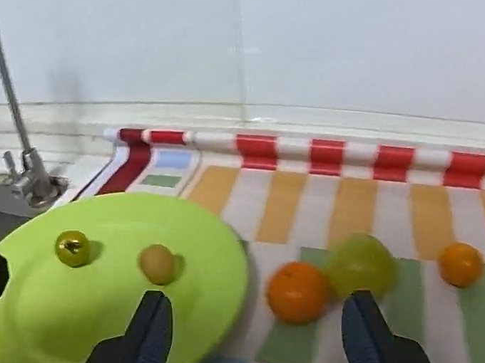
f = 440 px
The orange at pixel [299, 289] — how wide is it in reality? Report lengths in cm. 4.1
What's the depth to the orange at pixel [299, 289]? Report lengths in cm. 27.3
